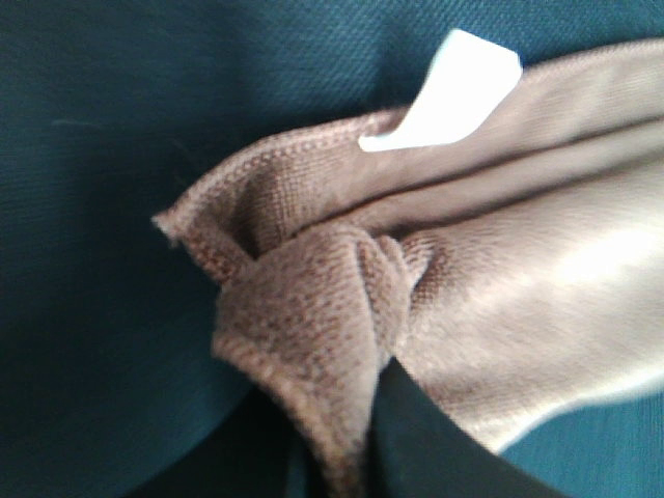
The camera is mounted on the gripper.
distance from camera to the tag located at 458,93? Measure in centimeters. 15.3 cm
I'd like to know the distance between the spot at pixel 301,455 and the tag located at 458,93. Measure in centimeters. 11.6 cm
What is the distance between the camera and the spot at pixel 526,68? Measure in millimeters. 171 mm
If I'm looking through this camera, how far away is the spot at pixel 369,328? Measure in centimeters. 8.9 cm
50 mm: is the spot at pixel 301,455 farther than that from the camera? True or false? true
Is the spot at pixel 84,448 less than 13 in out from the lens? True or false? true
